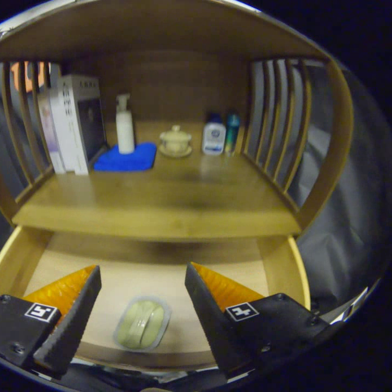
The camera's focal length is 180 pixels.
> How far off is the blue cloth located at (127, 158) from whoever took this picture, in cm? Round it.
38 centimetres.
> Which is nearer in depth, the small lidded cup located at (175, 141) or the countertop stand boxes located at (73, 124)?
It looks like the countertop stand boxes is nearer.
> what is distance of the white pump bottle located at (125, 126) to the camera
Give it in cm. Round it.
39 centimetres or so.
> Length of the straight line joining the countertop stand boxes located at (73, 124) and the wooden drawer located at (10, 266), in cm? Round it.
Roughly 35 centimetres.
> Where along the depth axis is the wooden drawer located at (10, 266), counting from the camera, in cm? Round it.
I'd estimate 14 centimetres.
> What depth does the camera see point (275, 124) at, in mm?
About 333 millimetres.
